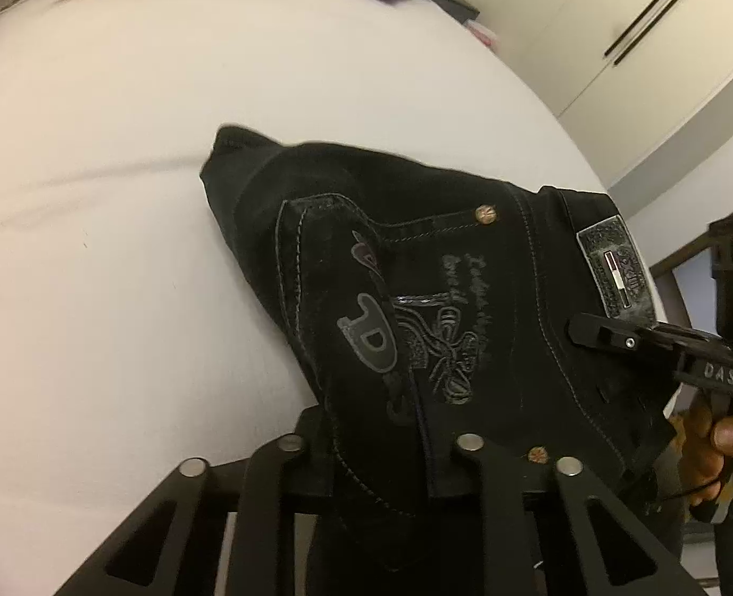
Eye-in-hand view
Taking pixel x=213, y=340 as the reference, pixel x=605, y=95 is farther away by seventy-seven centimetres.
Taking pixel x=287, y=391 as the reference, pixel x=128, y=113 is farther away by three centimetres.
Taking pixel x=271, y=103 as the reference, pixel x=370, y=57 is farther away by ten centimetres.
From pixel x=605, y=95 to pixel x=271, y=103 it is one hundred forty-five centimetres.
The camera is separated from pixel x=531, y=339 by eighteen centimetres.
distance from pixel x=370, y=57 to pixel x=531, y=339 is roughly thirty-six centimetres
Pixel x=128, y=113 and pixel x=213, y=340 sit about twenty centimetres from each other.
